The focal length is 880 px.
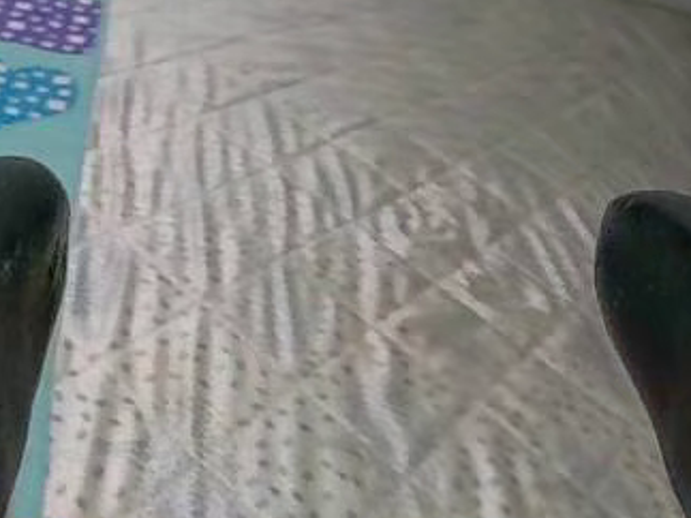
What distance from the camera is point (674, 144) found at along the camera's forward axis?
1.148m

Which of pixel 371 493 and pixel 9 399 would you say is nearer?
pixel 9 399

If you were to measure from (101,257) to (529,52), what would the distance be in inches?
31.32

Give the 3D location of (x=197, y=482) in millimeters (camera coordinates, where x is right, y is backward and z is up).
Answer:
(-86, -518, -130)

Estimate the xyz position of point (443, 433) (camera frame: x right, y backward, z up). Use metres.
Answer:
(0.066, -0.616, -0.118)

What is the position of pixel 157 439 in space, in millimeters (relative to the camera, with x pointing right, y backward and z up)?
(-113, -529, -108)

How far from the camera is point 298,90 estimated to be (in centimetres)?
90.5

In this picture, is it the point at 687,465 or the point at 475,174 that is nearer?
the point at 687,465

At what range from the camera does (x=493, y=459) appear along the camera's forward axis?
613 mm

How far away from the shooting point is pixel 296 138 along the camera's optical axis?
83.3 centimetres

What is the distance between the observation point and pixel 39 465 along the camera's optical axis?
19.21 inches

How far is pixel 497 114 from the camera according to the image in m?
1.028

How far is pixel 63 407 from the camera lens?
20.48 inches

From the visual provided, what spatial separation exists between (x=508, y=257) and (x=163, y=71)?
0.377 m

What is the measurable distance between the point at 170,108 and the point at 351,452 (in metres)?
0.383

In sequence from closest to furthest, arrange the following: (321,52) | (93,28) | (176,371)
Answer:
(176,371) → (93,28) → (321,52)

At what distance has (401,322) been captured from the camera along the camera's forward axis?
686 mm

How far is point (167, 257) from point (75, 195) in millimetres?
91

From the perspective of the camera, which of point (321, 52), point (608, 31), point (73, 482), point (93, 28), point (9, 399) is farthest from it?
point (608, 31)

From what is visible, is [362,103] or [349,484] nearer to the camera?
[349,484]

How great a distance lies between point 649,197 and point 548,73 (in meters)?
1.138

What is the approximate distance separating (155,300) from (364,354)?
157mm

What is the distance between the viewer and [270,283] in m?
0.665
